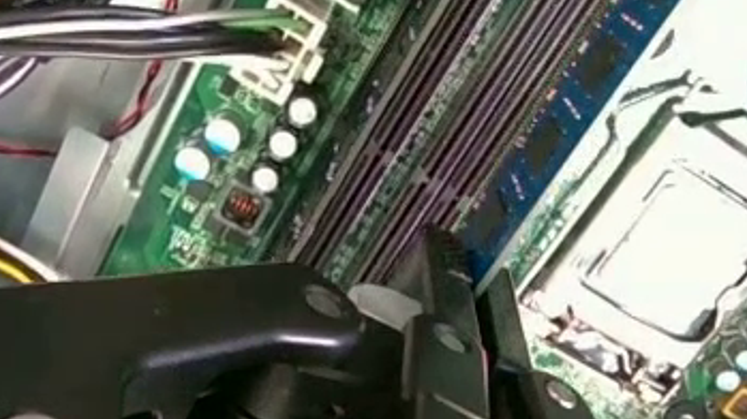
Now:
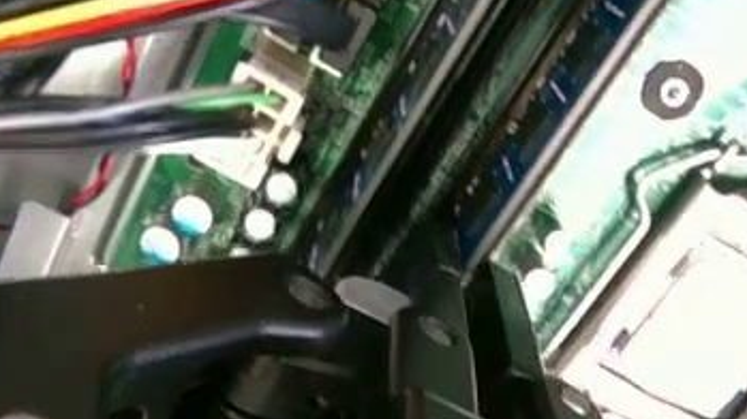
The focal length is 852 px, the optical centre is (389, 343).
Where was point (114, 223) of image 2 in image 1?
[150, 148]
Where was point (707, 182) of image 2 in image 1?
[676, 116]
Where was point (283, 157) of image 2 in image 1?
[307, 78]
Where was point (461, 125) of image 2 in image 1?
[460, 60]
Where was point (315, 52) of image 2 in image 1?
out of view
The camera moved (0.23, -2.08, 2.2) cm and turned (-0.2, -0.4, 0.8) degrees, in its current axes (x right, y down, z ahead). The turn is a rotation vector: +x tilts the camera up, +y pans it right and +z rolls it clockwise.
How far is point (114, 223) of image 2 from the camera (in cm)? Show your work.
Same point in image 1: (150, 148)
Lens distortion: small
With the camera's turn undone = (150, 148) rotated by (0.2, 0.4, -0.8) degrees = (154, 149)
Shift in y = 149 − 223 = -74 px
Pixels from centre = 149 − 343 = -194 px
Depth = (focal length × move down − pixels from centre × move ahead) / shift = (852 × (-2.08) − (-194) × 2.2) / (-74) = (-1772.16 − (-426.8)) / (-74) = -1345.36 / (-74) = 18.2 cm
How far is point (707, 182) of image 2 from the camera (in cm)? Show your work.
Same point in image 1: (676, 116)
Lens distortion: small
With the camera's turn undone = (676, 116) rotated by (0.2, 0.4, -0.8) degrees = (680, 108)
Shift in y = 108 − 182 = -74 px
Pixels from centre = 108 − 343 = -235 px
Depth = (focal length × move down − pixels from centre × move ahead) / shift = (852 × (-2.08) − (-235) × 2.2) / (-74) = (-1772.16 − (-517)) / (-74) = -1255.16 / (-74) = 17.0 cm
